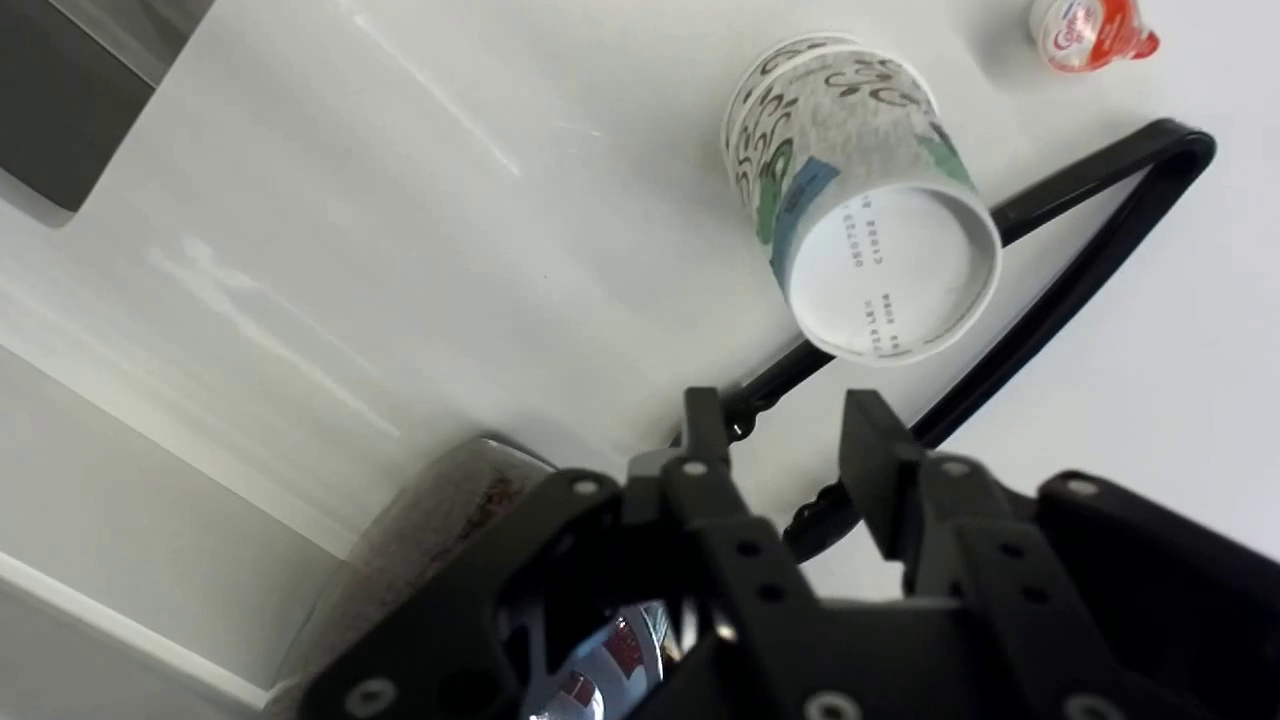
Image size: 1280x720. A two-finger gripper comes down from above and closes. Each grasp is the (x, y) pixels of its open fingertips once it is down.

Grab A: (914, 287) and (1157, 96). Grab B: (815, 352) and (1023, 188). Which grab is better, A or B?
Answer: B

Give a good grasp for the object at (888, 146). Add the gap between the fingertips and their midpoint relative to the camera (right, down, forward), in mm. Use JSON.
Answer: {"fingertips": [[745, 275], [995, 150]], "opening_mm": 86, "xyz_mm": [72, -48, 242]}

